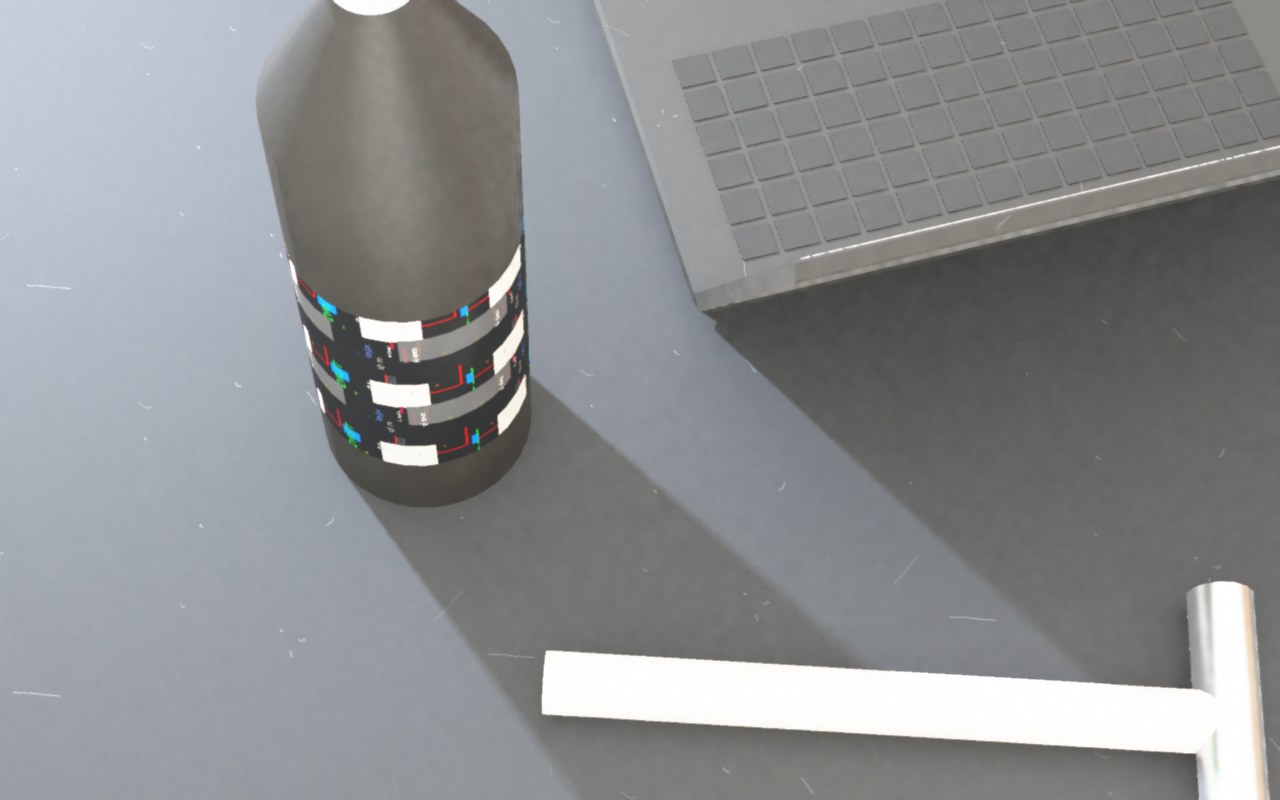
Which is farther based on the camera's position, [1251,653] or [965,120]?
[965,120]

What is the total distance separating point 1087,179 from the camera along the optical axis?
39.93 inches

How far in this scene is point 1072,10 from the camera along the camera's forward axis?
1.060 meters

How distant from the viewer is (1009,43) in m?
1.049

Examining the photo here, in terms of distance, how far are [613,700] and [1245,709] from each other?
24.7 centimetres

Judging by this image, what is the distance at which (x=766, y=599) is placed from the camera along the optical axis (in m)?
0.929

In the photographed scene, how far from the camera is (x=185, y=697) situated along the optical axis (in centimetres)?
90.4

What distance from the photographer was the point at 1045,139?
1.025m

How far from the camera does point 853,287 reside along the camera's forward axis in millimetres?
1000

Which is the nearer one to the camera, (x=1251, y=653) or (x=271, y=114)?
(x=271, y=114)

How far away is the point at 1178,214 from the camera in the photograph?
102.2cm

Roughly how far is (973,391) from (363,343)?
28.8cm

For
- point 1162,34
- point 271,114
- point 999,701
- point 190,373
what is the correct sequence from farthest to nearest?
point 1162,34 → point 190,373 → point 999,701 → point 271,114

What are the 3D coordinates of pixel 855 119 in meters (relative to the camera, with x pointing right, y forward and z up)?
(0.098, 1.026, 0.127)

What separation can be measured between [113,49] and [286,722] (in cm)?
34.4

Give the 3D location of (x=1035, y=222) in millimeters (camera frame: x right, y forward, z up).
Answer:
(141, 807, 63)

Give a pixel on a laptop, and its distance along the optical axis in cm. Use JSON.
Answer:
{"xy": [930, 124], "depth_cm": 102.6}

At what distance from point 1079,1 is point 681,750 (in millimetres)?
411
